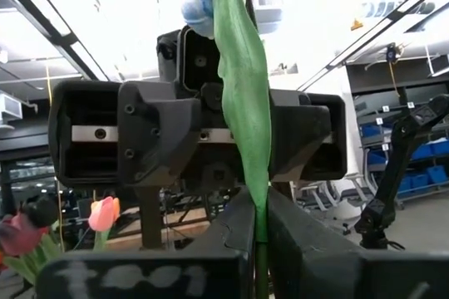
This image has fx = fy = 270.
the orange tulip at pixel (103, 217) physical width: 3.6 centimeters
